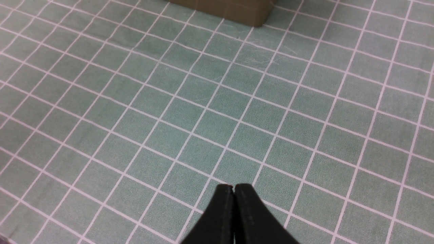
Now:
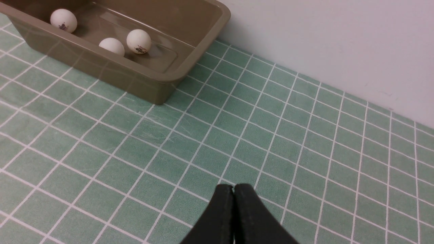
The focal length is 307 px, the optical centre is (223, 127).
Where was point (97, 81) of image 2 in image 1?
[195, 12]
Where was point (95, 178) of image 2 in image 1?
[208, 107]
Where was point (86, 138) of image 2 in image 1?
[194, 70]
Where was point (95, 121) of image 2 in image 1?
[199, 53]
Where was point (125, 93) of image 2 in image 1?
[223, 19]
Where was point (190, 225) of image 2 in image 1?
[307, 147]
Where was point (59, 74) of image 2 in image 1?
[159, 11]
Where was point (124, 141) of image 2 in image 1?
[229, 69]
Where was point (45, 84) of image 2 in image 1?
[148, 23]
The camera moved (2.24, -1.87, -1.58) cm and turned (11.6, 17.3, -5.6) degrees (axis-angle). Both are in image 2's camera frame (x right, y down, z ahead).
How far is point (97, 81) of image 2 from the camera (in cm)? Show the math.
Match in image 1: (195, 12)
Lens distortion: small
Without the rotation = (195, 12) rotated by (-11.6, -17.3, 5.6) degrees = (109, 67)
Disparity in y = 67 − 81 = -14 px
Pixels from centre = 67 − 127 = -60 px
Depth = (focal length × move down − pixels from centre × move ahead) ÷ disparity = (307 × (-1.87) − (-60) × (-1.58)) ÷ (-14) = (-574.09 − 94.8) ÷ (-14) = -668.89 ÷ (-14) = 47.8 cm
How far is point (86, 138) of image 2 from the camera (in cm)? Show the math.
Match in image 1: (194, 70)
Lens distortion: small
Without the rotation = (194, 70) rotated by (-11.6, -17.3, 5.6) degrees = (99, 124)
Disparity in y = 124 − 138 = -14 px
Pixels from centre = 124 − 127 = -3 px
Depth = (focal length × move down − pixels from centre × move ahead) ÷ disparity = (307 × (-1.87) − (-3) × (-1.58)) ÷ (-14) = (-574.09 − 4.74) ÷ (-14) = -578.83 ÷ (-14) = 41.3 cm
